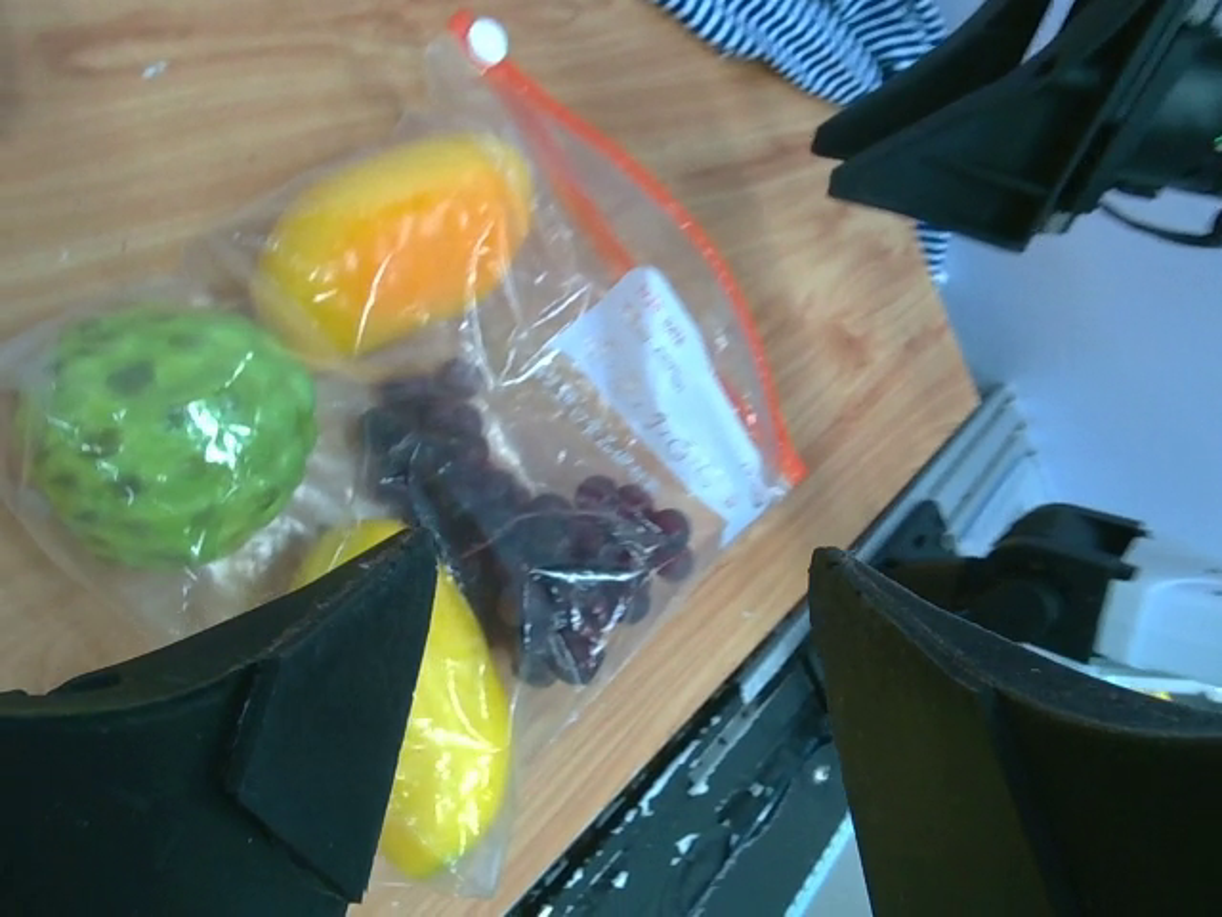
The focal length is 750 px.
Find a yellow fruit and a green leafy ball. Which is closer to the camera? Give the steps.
Yellow fruit: pixel (413, 230), depth ≈ 26.3 cm
Green leafy ball: pixel (172, 428), depth ≈ 19.0 cm
Comparison: 19.0 < 26.3
Answer: green leafy ball
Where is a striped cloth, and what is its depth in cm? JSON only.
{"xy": [833, 48], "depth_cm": 54.0}
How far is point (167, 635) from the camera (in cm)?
24.6
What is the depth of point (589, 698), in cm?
34.7
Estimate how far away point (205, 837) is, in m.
0.070
